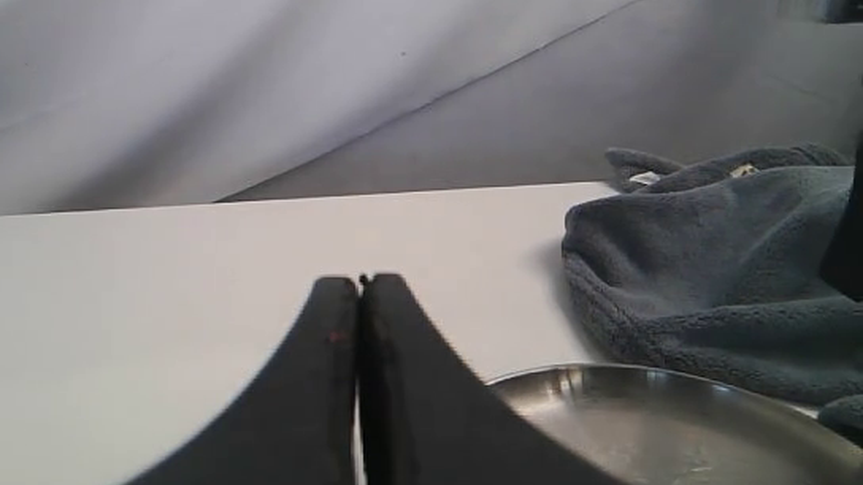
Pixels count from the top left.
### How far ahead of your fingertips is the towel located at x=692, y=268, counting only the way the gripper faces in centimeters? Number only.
27.5

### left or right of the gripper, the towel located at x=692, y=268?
right

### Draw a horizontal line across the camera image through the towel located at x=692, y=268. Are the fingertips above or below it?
below

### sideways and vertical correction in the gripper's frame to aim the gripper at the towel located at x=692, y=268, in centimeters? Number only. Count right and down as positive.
(18.1, 13.4)

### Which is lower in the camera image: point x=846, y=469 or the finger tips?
point x=846, y=469

